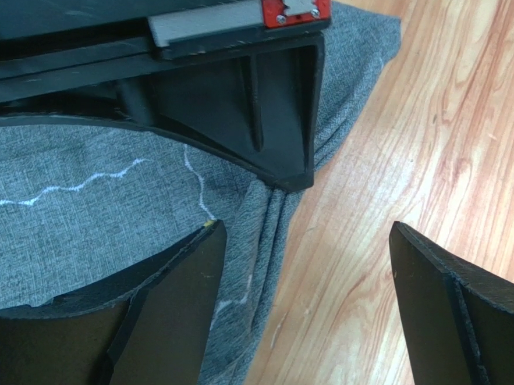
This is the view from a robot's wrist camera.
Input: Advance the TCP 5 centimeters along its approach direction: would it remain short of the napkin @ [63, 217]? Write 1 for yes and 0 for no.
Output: 0
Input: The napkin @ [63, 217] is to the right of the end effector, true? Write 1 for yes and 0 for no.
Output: 0
